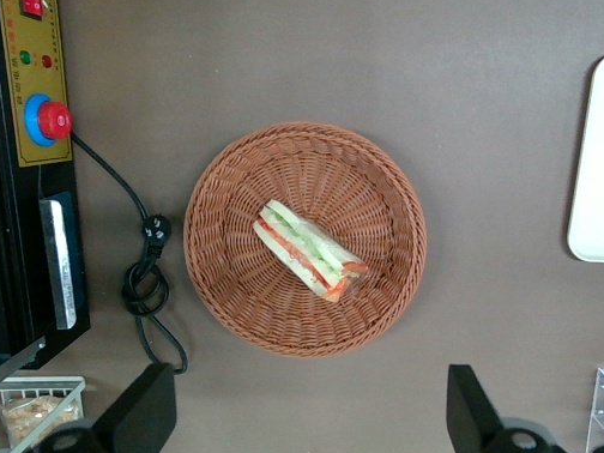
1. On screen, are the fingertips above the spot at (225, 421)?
Yes.
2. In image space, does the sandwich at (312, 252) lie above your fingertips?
Yes.
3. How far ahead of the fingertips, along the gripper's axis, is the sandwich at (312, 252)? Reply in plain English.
The along-axis distance from the fingertips to the sandwich at (312, 252) works out to 35.2cm.
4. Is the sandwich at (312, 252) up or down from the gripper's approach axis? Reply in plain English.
In the end effector's frame, pointing straight at the sandwich at (312, 252) requires the gripper to move down.
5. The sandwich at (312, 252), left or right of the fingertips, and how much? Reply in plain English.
The left-right offset of the sandwich at (312, 252) with respect to the end effector is 2.7cm to the left.
